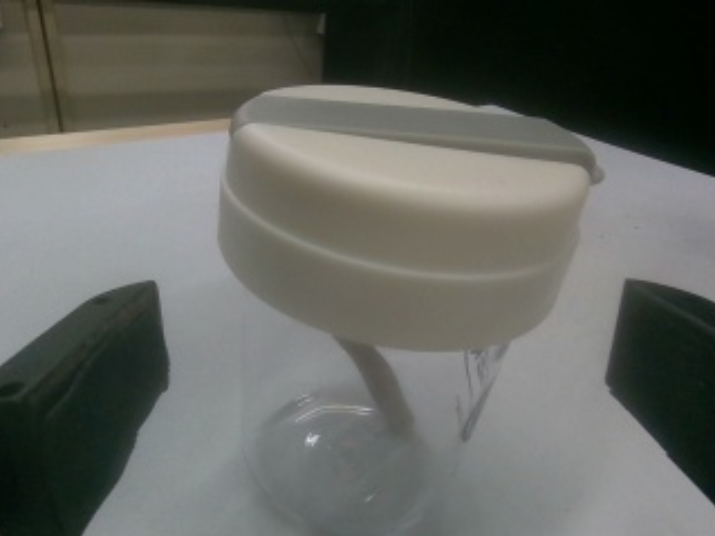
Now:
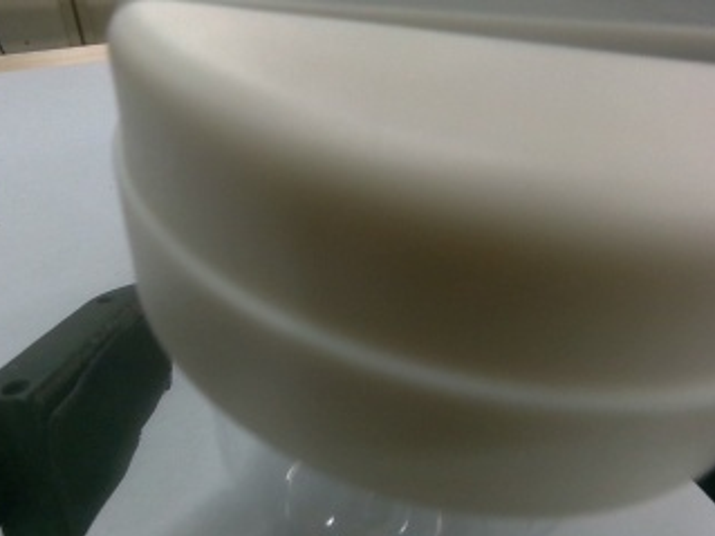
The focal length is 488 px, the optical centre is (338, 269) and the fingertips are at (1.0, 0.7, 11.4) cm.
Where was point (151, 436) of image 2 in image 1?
[148, 436]
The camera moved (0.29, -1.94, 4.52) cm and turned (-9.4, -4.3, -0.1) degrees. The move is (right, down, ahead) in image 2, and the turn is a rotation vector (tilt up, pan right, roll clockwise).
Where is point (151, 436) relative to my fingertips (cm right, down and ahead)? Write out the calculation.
Match in image 1: (148, 436)
Lens distortion: small
Without the rotation = (148, 436) rotated by (9.4, 4.3, 0.1) degrees = (196, 347)
Shift in y = 347 - 436 = -89 px
Pixels from centre = 347 - 269 = 78 px
Depth = (focal length * move down - pixels from centre * move ahead) / shift = (488 * (-1.94) - 78 * 4.52) / (-89) = (-946.72 - 352.56) / (-89) = -1299.28 / (-89) = 14.6 cm
Right of the camera = (x - centre x) * depth / focal length = (151 - 338) * 14.6 / 488 = -5.6 cm
Down from the camera = (y - centre y) * depth / focal length = (436 - 269) * 14.6 / 488 = 5.0 cm
Offset = (right, down, depth) - fingertips = (-5.6, 5.0, 14.6) - (1.0, 0.7, 11.4) = (-6.6, 4.3, 3.2) cm
Between the fingers? no
